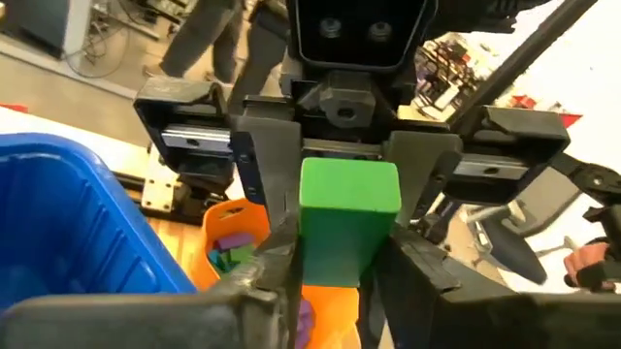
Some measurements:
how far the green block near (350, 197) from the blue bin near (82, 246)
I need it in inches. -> Somewhere around 15 inches.
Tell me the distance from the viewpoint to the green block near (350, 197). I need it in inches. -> About 3 inches from the camera.
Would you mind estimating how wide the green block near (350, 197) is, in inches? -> 1 inch wide.
